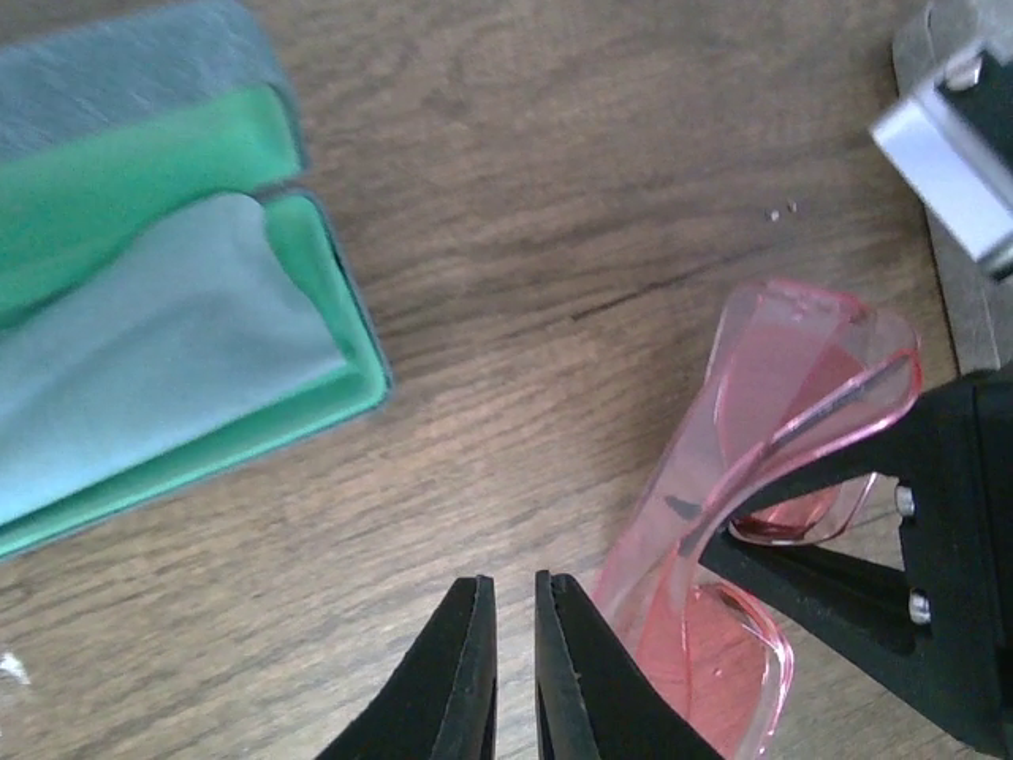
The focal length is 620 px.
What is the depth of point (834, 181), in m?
0.22
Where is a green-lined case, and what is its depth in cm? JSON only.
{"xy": [135, 117], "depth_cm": 10.1}
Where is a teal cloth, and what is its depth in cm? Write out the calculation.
Location: (192, 333)
Edge pixels: (90, 278), (174, 447)
Size in pixels = √((174 − 90)² + (447 − 278)²) = 189 px
Actual size ≈ 4.9 cm
Depth = focal length × actual size ÷ size in pixels = 620 × 4.9 ÷ 189 = 16.1 cm
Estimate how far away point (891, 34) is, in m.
0.23
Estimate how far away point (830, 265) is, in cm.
22.0
